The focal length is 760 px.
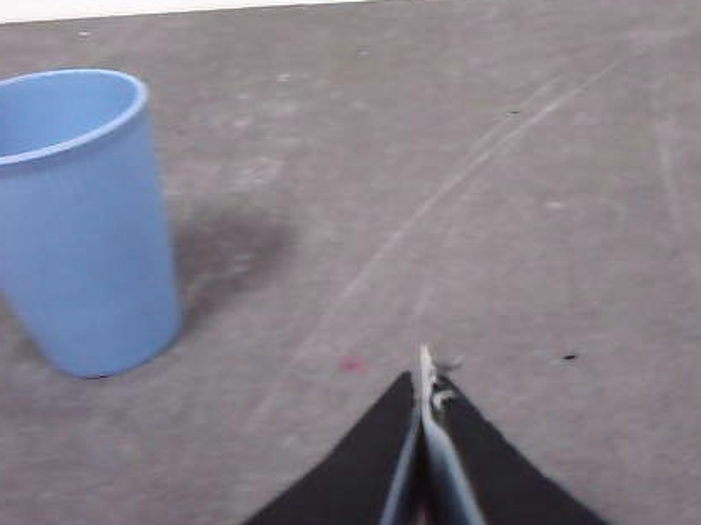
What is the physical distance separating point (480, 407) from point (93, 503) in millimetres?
139

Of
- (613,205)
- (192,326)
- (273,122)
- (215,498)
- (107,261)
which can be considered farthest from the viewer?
(273,122)

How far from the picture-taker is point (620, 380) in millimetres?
288

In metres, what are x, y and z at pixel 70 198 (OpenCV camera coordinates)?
(-0.096, -0.022, 0.275)

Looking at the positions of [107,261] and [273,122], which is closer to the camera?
[107,261]

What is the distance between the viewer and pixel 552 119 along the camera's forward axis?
481 mm

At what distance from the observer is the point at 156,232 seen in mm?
314

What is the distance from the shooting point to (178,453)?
0.288 m

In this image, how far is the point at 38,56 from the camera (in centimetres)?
67.5

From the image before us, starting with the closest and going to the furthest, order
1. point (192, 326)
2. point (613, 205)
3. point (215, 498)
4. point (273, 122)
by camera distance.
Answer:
1. point (215, 498)
2. point (192, 326)
3. point (613, 205)
4. point (273, 122)

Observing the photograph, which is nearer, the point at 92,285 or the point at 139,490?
the point at 139,490

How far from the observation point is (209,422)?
298 mm

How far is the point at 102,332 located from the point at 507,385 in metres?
0.161

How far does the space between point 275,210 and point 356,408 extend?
0.162m

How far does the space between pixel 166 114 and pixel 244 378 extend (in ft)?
0.955

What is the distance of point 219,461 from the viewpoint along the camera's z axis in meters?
0.282

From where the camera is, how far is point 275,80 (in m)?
0.585

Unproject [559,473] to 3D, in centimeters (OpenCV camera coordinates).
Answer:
(7.1, 7.2, 25.7)

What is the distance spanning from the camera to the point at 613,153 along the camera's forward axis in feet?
1.429

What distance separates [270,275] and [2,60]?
0.435 meters

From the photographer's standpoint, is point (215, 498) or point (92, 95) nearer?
point (215, 498)

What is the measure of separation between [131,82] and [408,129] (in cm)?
22.0

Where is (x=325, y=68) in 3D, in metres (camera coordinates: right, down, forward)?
(-0.019, -0.151, 0.595)
